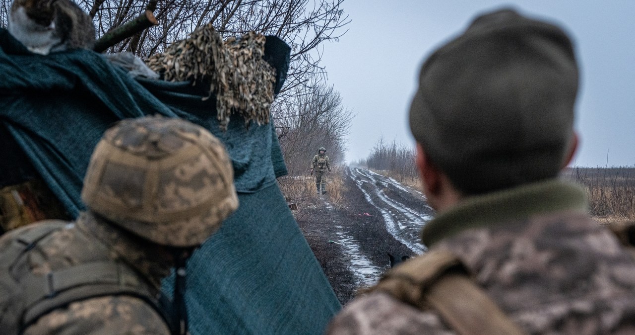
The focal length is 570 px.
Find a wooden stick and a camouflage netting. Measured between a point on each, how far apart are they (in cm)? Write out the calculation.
Wooden stick: pixel (126, 31), depth ≈ 147.6 cm
Camouflage netting: pixel (222, 72), depth ≈ 160.6 cm
Offset across the image ≈ 24.6 cm
Depth offset = 160.6 − 147.6 = 13.0 cm
Distance = √(offset across the image² + depth offset²) = √(24.6² + 13.0²) = 27.8 cm
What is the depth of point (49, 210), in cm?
130.6
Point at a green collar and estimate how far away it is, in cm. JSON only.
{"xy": [505, 207], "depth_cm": 65.3}
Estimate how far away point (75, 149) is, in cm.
133.4
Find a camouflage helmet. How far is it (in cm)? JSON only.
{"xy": [161, 180], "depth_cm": 89.6}
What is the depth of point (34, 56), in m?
1.254
